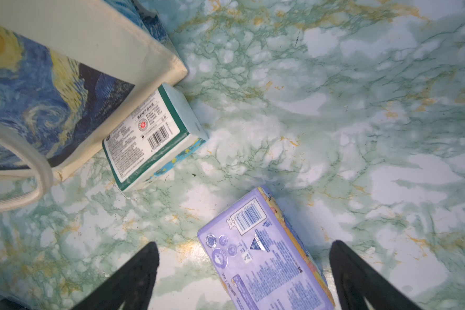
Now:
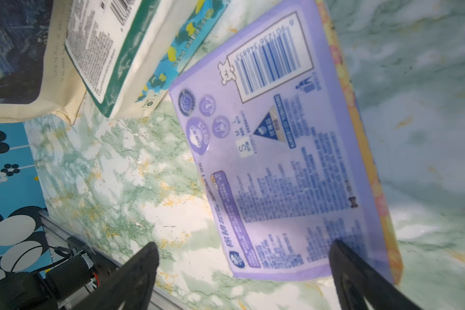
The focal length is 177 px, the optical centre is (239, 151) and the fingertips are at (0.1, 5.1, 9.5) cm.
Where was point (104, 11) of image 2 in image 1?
[142, 139]
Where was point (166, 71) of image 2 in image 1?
[167, 167]
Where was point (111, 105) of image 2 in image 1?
[128, 184]
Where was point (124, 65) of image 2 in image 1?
[146, 165]
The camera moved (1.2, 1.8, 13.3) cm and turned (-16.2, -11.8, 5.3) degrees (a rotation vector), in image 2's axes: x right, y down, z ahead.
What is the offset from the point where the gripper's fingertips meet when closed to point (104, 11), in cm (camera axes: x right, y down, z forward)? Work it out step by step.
Match in image 1: (142, 139)
Lens distortion: small, but non-square pixels can throw off triangulation
Depth ≈ 13.2 cm
Right of the camera ≈ -10.2 cm
Down from the camera ≈ -9.8 cm
Offset = (right, down, depth) − fingertips = (-10.2, -9.8, 13.2) − (0.1, 5.1, 9.5) = (-10.3, -14.9, 3.7) cm
Would the fingertips close on that exact spot? no
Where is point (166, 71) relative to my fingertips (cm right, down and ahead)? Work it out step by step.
Match in image 1: (167, 167)
Lens distortion: small, but non-square pixels can throw off triangulation
Depth ≈ 16.4 cm
Right of the camera ≈ -6.8 cm
Down from the camera ≈ -6.9 cm
Offset = (right, down, depth) − fingertips = (-6.8, -6.9, 16.4) − (0.1, 5.1, 9.5) = (-6.9, -12.0, 6.9) cm
Would the fingertips close on that exact spot? no
